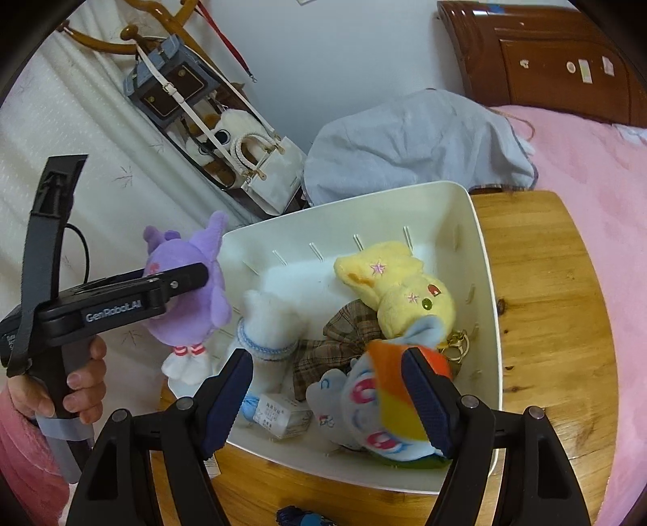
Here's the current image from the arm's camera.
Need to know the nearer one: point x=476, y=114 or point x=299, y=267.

point x=299, y=267

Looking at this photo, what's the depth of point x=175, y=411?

6.4 cm

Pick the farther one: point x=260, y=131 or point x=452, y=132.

point x=260, y=131

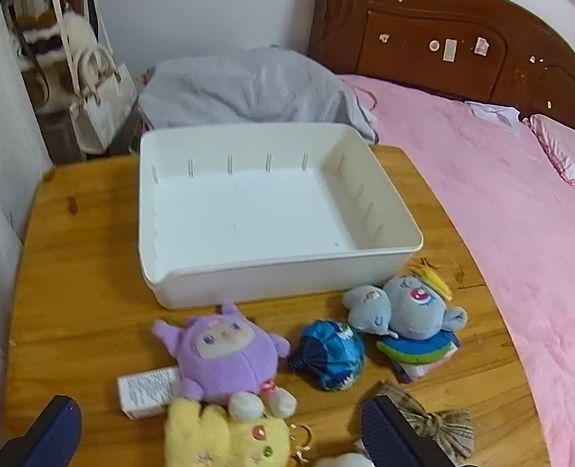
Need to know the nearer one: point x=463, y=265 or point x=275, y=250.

point x=275, y=250

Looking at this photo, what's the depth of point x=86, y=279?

34.8 cm

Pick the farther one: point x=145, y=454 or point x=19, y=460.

point x=145, y=454

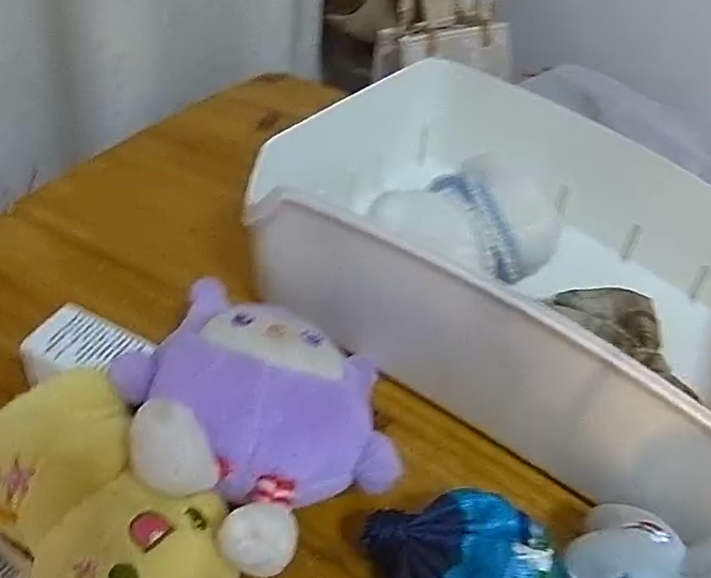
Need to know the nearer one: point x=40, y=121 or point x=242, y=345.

point x=242, y=345

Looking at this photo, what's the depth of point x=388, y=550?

23.6 cm

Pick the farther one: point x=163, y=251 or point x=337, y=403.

point x=163, y=251

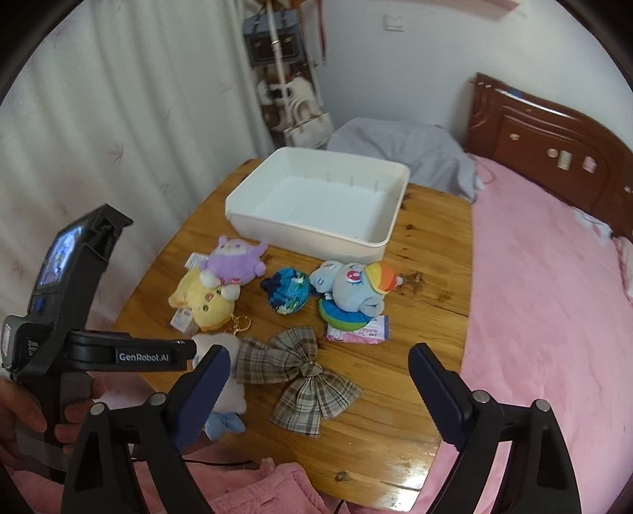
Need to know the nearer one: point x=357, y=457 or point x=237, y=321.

point x=357, y=457

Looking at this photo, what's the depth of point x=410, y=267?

40.4 cm

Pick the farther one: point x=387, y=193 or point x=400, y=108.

point x=400, y=108

